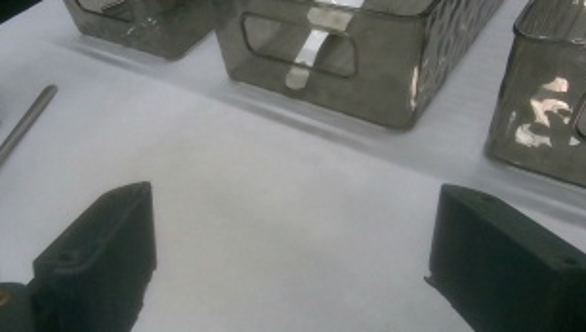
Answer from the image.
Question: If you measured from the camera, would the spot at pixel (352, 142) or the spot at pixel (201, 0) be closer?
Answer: The spot at pixel (352, 142) is closer.

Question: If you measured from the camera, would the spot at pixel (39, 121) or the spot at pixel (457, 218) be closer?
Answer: The spot at pixel (457, 218) is closer.

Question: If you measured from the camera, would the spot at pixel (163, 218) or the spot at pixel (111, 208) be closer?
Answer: The spot at pixel (111, 208) is closer.

